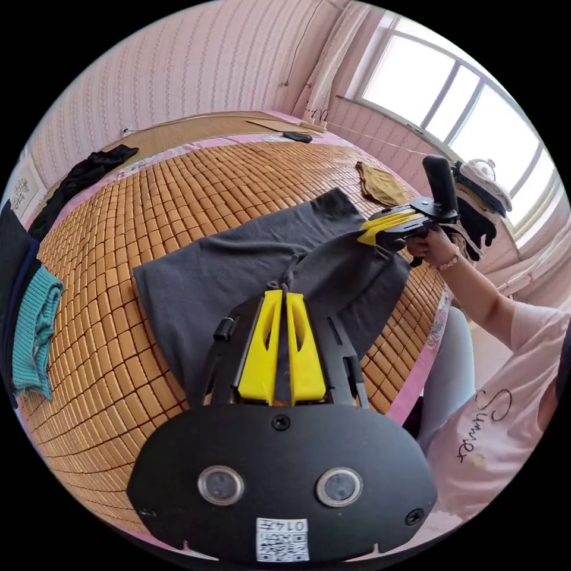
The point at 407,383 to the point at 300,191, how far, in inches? approx. 18.3 inches
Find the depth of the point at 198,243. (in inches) approx. 9.2 inches
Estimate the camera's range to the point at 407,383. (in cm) approx. 21.1 centimetres
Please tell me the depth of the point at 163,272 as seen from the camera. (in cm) approx. 19.3 centimetres
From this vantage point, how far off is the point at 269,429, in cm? approx. 4.3 centimetres
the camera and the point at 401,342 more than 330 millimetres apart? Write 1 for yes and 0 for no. 0
